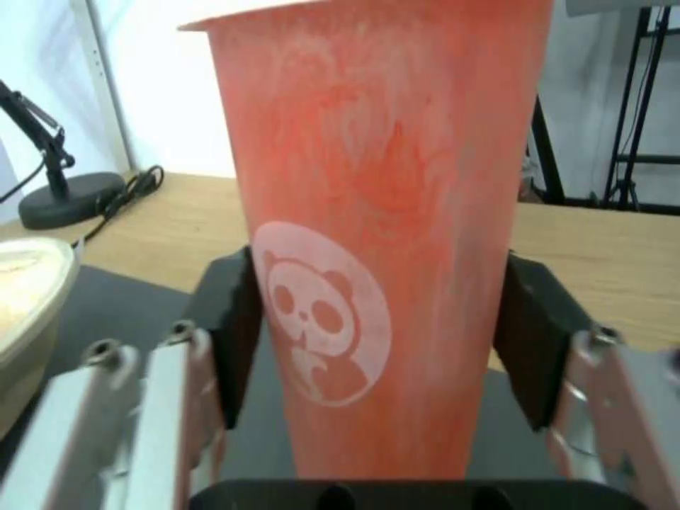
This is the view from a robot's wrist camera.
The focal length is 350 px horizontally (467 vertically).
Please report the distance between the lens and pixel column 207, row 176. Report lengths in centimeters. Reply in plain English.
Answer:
Pixel column 207, row 176 is at a depth of 62.9 cm.
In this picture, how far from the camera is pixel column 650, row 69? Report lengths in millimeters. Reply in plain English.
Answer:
Pixel column 650, row 69 sits 1348 mm from the camera.
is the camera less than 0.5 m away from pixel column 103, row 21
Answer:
no
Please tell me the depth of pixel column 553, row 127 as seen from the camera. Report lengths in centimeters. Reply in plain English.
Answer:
The distance between the lens and pixel column 553, row 127 is 224.1 cm.
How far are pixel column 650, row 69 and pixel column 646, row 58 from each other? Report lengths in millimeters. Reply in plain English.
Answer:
The direct distance between pixel column 650, row 69 and pixel column 646, row 58 works out to 588 mm.
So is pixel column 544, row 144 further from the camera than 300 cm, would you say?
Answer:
no
